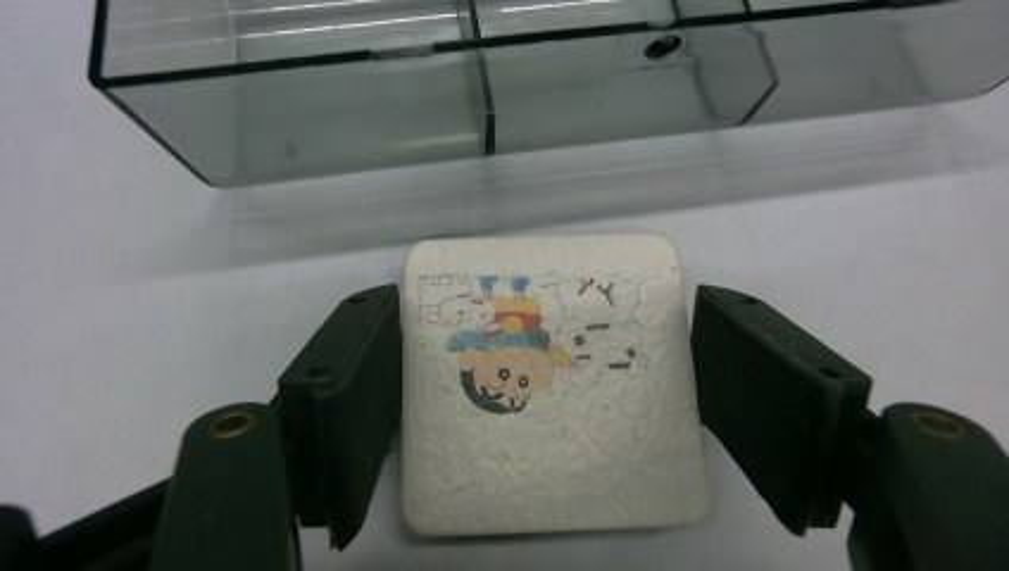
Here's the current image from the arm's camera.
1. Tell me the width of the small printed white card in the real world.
Best guess: 0.050 meters.
